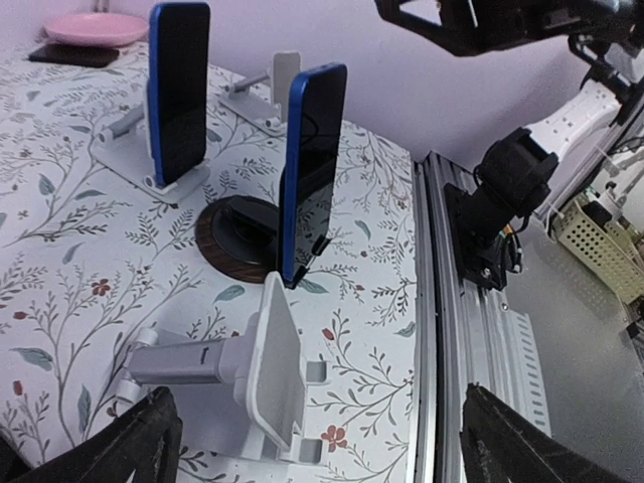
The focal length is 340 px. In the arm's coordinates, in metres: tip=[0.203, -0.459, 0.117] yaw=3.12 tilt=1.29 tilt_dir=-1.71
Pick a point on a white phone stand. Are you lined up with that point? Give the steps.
White phone stand: pixel (258, 386)
Where the gripper would land if lowered vertically: (277, 439)
Error right in the picture: about -0.017 m
Error up in the picture: about 0.010 m
Picture right, in the arm's axes = (cos(yaw), sin(yaw)) = (cos(3.12), sin(3.12)) = (-1.000, 0.022)
Picture up, in the arm's axes = (-sin(yaw), cos(yaw)) = (-0.022, -1.000)
Move = error right * picture right + error up * picture up = -0.017 * (-1.000, 0.022) + 0.010 * (-0.022, -1.000) = (0.017, -0.010) m
Target = tip + move = (0.203, -0.459) + (0.017, -0.010) = (0.220, -0.469) m
Distance to move = sqrt(0.017^2 + (-0.010)^2) = 0.01972 m
Lined up (within 0.02 m)? 0.01972 < 0.02, so yes
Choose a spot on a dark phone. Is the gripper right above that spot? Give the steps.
Dark phone: pixel (179, 25)
Where the gripper would land if lowered vertically: (277, 439)
Error right in the picture: about -0.124 m
Error up in the picture: about 0.217 m
Picture right, in the arm's axes = (cos(yaw), sin(yaw)) = (cos(3.12), sin(3.12)) = (-1.000, 0.022)
Picture up, in the arm's axes = (-sin(yaw), cos(yaw)) = (-0.022, -1.000)
Move = error right * picture right + error up * picture up = -0.124 * (-1.000, 0.022) + 0.217 * (-0.022, -1.000) = (0.119, -0.220) m
Target = tip + move = (0.203, -0.459) + (0.119, -0.220) = (0.322, -0.679) m
Distance to move = sqrt(0.119^2 + (-0.220)^2) = 0.250 m
Lined up (within 0.02 m)? 0.250 >= 0.02, so no
